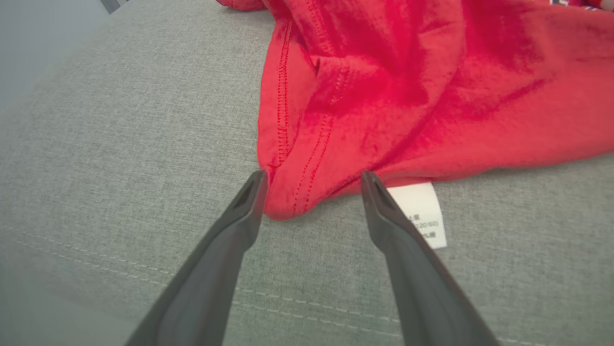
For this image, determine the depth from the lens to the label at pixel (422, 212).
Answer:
~10.9cm.
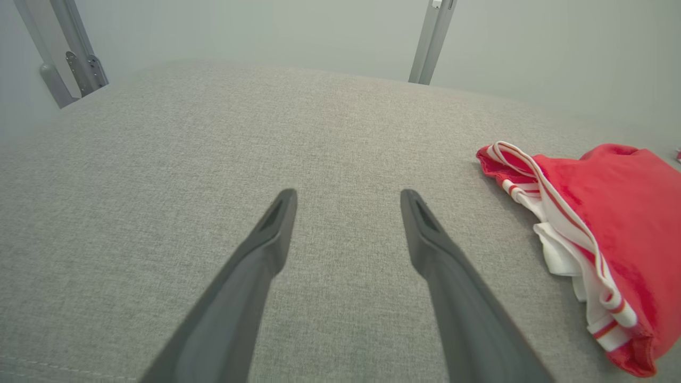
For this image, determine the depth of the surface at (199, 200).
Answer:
~19.8cm.
